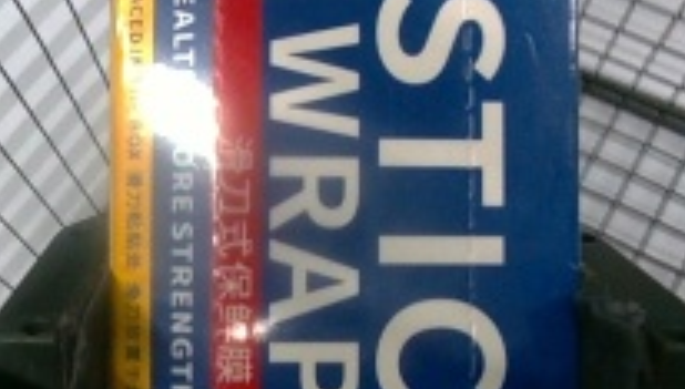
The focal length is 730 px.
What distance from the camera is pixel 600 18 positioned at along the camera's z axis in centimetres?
27.8

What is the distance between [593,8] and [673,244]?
9.4cm

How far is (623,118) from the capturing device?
0.260m

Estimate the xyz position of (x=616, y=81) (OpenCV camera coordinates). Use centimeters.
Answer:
(9.3, -3.8, 26.6)

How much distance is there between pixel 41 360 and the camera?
65mm

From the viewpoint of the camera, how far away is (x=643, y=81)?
0.872 feet

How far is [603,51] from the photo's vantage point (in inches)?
10.63

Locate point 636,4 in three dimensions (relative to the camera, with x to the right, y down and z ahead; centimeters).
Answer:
(10.4, -6.8, 27.9)

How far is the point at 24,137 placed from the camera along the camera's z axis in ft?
0.852

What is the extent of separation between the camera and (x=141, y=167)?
0.079 meters

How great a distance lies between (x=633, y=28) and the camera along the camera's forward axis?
0.276 meters

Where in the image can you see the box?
(374, 88)
